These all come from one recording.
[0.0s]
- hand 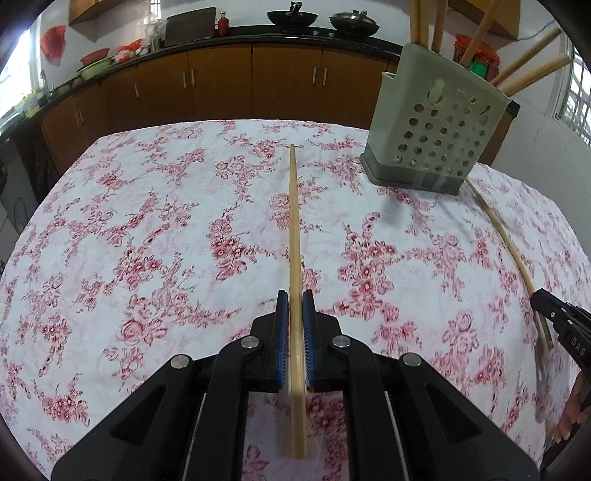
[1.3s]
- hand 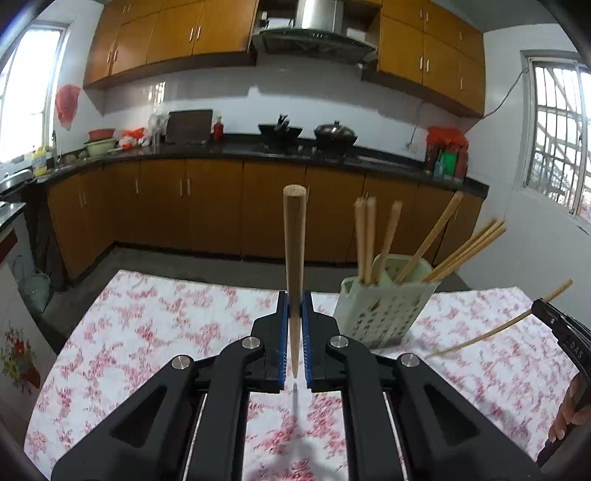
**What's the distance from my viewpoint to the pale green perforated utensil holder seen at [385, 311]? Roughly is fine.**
about 28cm

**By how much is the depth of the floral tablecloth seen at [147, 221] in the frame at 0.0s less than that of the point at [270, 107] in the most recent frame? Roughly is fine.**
147cm

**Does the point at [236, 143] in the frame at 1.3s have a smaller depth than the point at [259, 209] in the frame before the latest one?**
no

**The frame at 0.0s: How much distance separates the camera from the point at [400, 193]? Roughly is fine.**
about 21cm

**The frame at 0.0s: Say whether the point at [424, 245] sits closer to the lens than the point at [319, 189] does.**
yes

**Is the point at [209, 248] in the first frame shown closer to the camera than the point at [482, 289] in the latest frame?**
yes

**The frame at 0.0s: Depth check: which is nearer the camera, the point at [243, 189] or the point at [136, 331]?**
the point at [136, 331]

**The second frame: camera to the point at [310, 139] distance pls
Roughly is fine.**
about 176cm

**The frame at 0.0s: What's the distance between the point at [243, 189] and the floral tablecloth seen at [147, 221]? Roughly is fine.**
about 9cm

